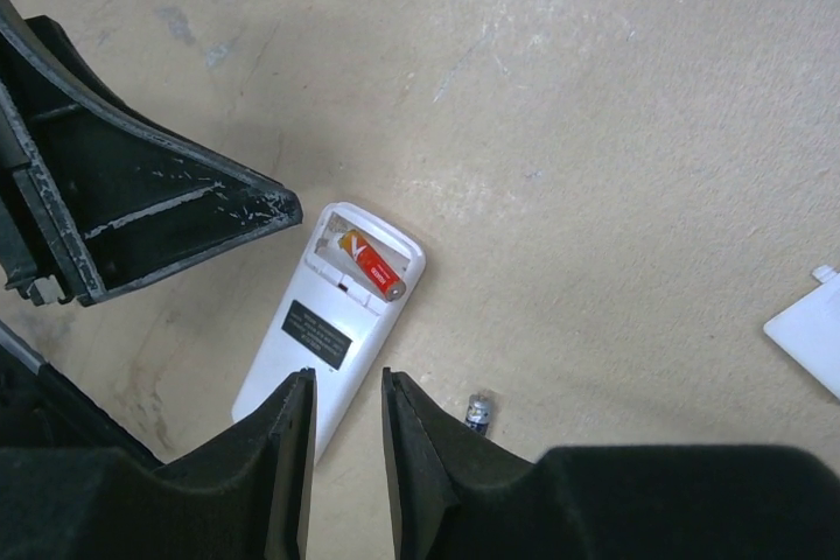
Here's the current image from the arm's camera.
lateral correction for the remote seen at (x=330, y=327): 0.01 m to the left
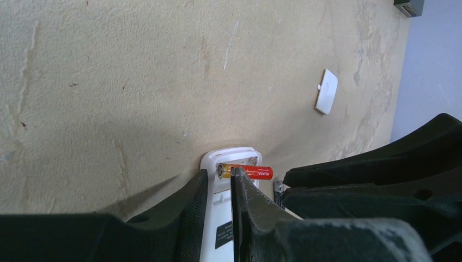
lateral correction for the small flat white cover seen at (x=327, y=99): 0.12 m to the right
